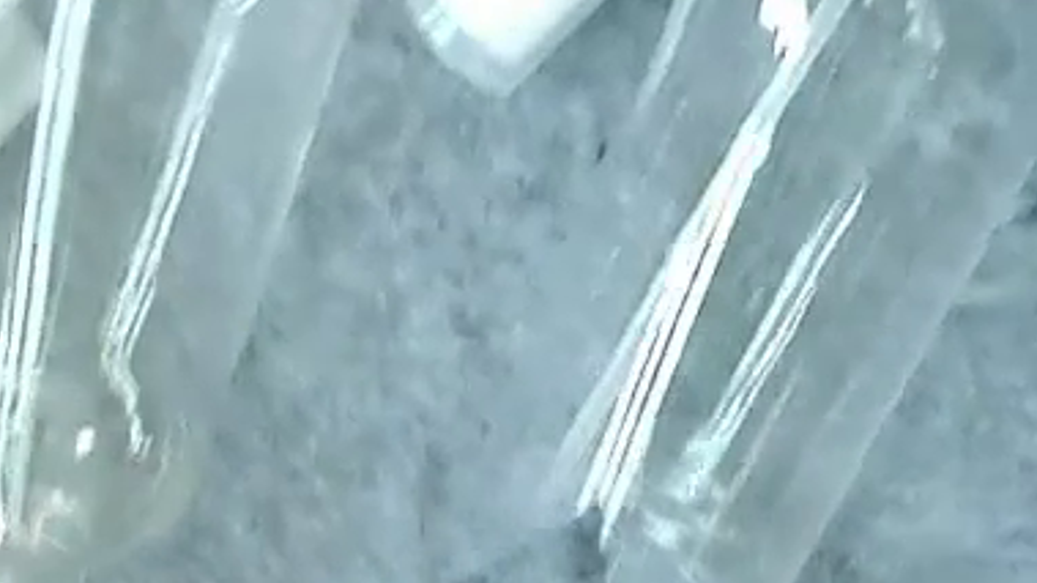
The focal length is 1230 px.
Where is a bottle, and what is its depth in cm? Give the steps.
Location: (857, 75)
Edge pixels: (633, 125), (984, 251)
Apparent size = √((984 - 633)² + (251 - 125)²) = 373 px
Real size ≈ 4.7 cm
Distance = focal length × real size / apparent size = 1230 × 4.7 / 373 = 15.5 cm
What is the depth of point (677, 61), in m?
0.156
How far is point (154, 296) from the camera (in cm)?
19.1
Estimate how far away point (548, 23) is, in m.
0.145
